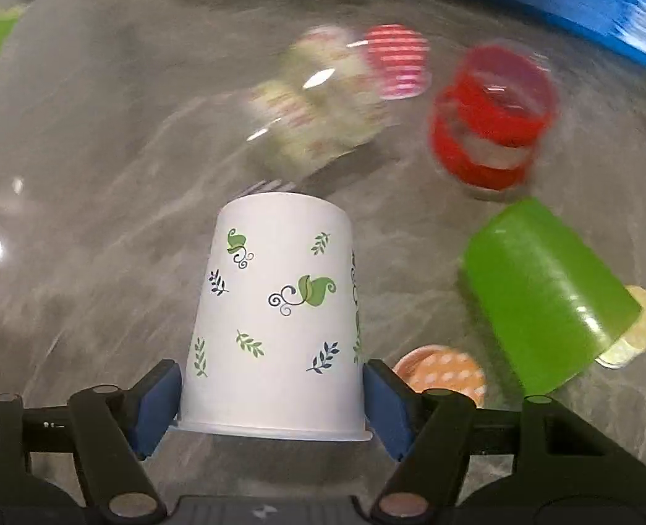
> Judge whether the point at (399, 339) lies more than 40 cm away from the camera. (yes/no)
No
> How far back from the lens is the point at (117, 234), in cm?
24.9 cm
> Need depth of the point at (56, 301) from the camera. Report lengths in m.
0.234 m
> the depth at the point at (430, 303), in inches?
9.6 in
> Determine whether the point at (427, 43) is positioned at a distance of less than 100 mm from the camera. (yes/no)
No
